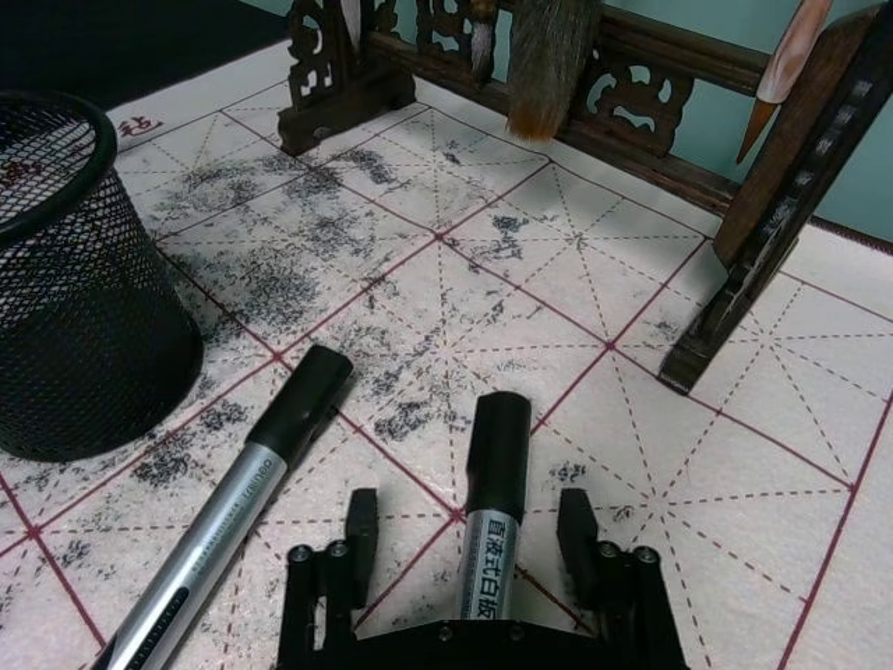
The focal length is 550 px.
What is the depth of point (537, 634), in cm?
10.9
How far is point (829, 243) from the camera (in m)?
0.283
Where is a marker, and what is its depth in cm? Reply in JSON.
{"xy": [159, 620], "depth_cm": 15.3}
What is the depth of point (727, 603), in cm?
17.1
